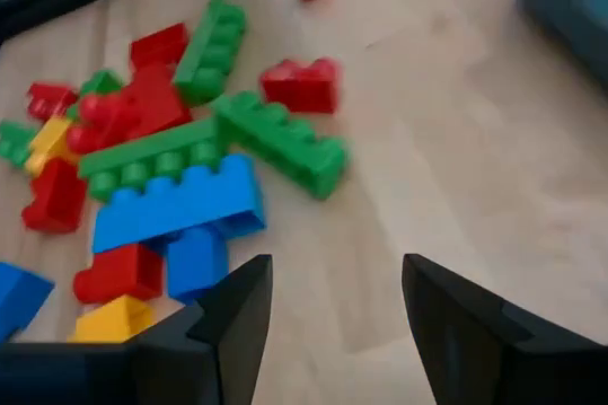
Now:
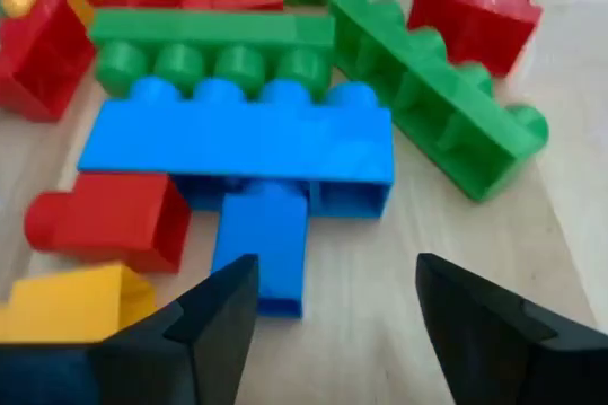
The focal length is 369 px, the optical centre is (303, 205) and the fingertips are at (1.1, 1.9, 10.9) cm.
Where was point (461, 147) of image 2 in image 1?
[300, 172]
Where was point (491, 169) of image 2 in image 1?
[316, 181]
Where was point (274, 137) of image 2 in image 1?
[191, 202]
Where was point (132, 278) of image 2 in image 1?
[134, 303]
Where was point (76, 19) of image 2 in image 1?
[71, 167]
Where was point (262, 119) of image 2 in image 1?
[183, 194]
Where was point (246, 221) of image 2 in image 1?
[184, 256]
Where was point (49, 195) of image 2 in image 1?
[81, 272]
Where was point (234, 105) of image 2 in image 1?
[167, 191]
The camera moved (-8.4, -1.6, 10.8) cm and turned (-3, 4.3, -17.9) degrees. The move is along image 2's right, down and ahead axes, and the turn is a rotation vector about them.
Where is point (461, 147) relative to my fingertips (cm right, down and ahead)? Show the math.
Match in image 1: (300, 172)
Lens distortion: small
With the camera's turn undone = (300, 172) rotated by (3, -4.3, 17.9) degrees = (286, 149)
Disparity in x = 286 - 461 = -175 px
Pixels from centre = 286 - 303 = -17 px
Depth = (focal length * move right - pixels from centre * move ahead) / disparity = (369 * (-8.4) - (-17) * 10.8) / (-175) = (-3099.6 - (-183.6)) / (-175) = -2916 / (-175) = 16.7 cm
Right of the camera = (x - centre x) * depth / focal length = (461 - 303) * 16.7 / 369 = 7.2 cm
Down from the camera = (y - centre y) * depth / focal length = (147 - 205) * 16.7 / 369 = -2.6 cm
From the fingertips = (right, down, depth) - fingertips = (7.2, -2.6, 16.7) - (1.1, 1.9, 10.9) = (6.1, -4.5, 5.8) cm
If I closed now, would that point be between the fingertips? no
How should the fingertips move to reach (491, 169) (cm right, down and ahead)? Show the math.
Match in image 1: (316, 181)
Lens distortion: small
With the camera's turn undone = (316, 181) rotated by (3, -4.3, 17.9) degrees = (299, 163)
Disparity in x = 299 - 491 = -192 px
Pixels from centre = 299 - 303 = -4 px
Depth = (focal length * move right - pixels from centre * move ahead) / disparity = (369 * (-8.4) - (-4) * 10.8) / (-192) = (-3099.6 - (-43.2)) / (-192) = -3056.4 / (-192) = 15.9 cm
Right of the camera = (x - centre x) * depth / focal length = (491 - 303) * 15.9 / 369 = 8.1 cm
Down from the camera = (y - centre y) * depth / focal length = (169 - 205) * 15.9 / 369 = -1.6 cm
From the fingertips = (right, down, depth) - fingertips = (8.1, -1.6, 15.9) - (1.1, 1.9, 10.9) = (7.0, -3.5, 5.0) cm
If I closed now, would that point be between the fingertips? no
